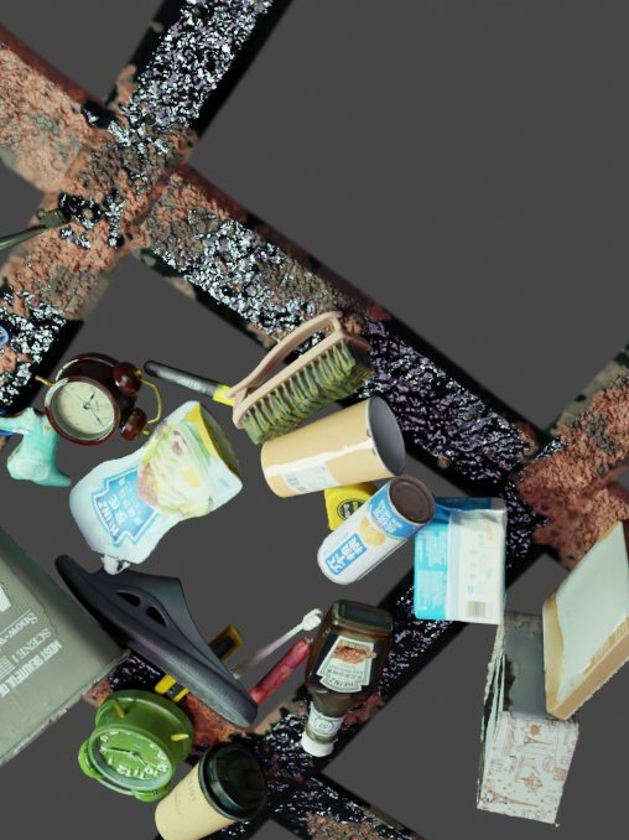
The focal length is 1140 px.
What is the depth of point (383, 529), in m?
1.062
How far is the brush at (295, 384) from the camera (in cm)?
105.9
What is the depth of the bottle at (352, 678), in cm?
122.7
